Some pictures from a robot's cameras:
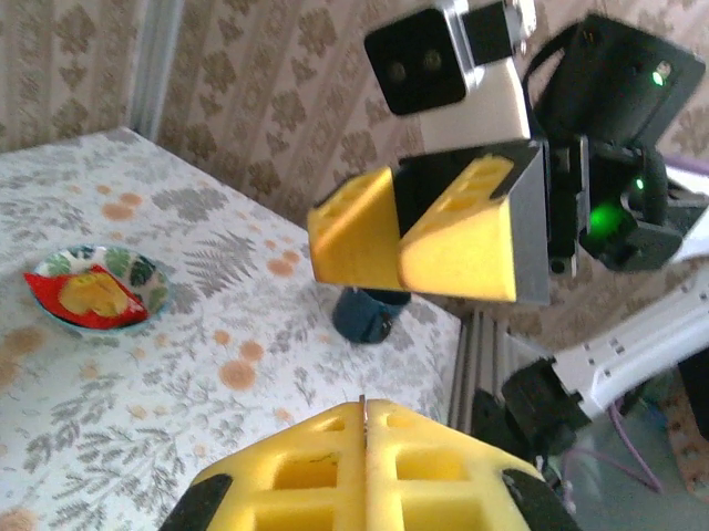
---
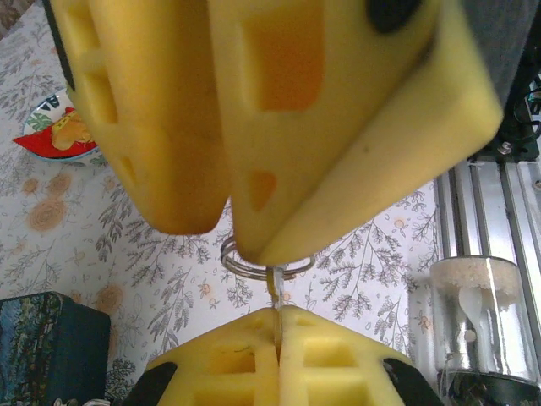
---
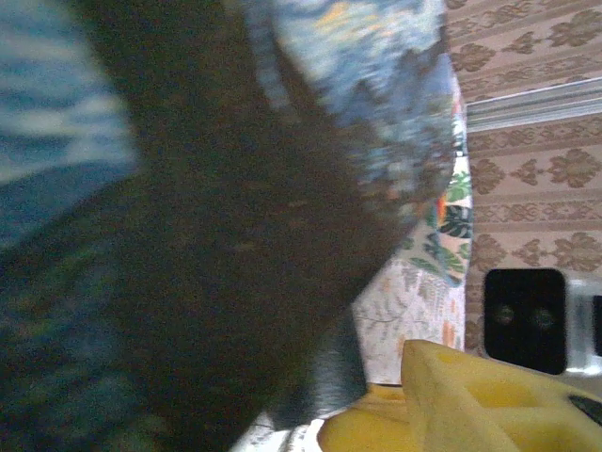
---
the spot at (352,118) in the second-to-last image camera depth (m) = 0.032
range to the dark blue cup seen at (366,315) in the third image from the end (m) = 0.561
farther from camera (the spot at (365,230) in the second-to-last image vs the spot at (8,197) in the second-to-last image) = spot at (8,197) in the second-to-last image
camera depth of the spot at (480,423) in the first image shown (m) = 0.547
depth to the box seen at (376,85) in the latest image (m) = 0.076
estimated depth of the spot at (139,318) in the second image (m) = 0.312
